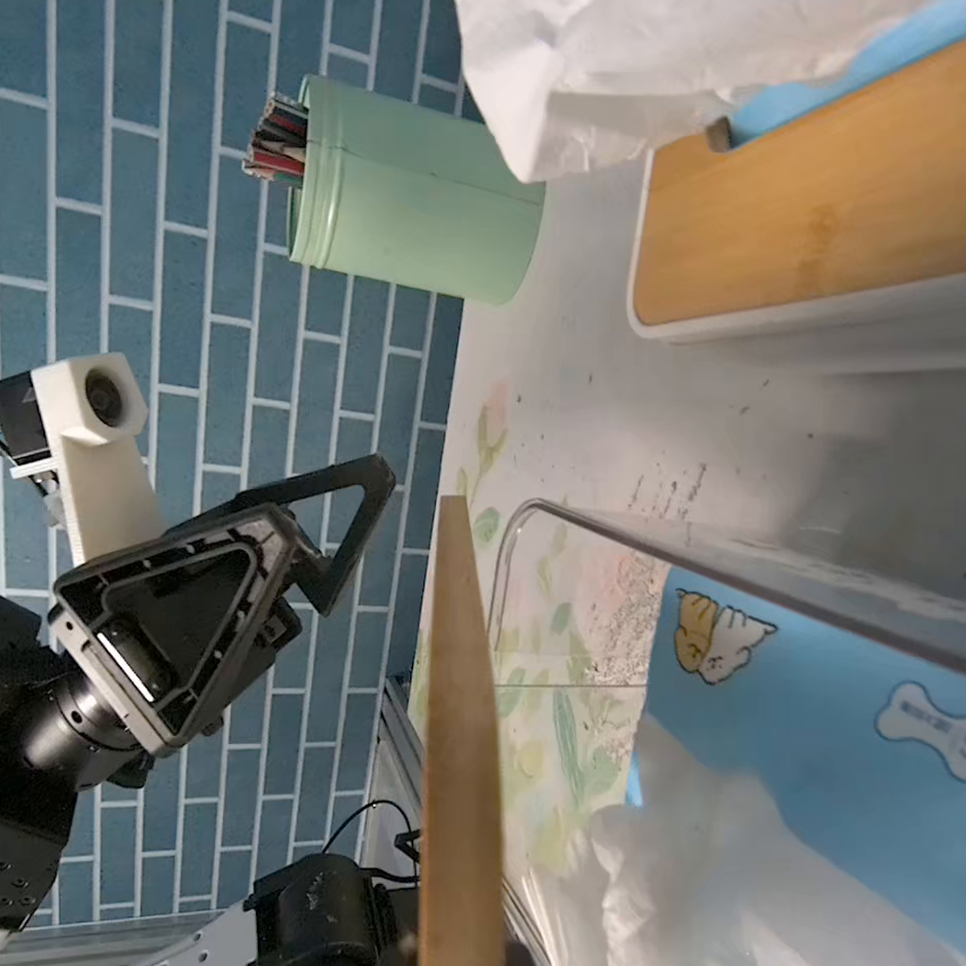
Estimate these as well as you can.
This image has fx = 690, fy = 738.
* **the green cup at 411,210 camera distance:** 436 millimetres.
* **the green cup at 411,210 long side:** 155 millimetres.
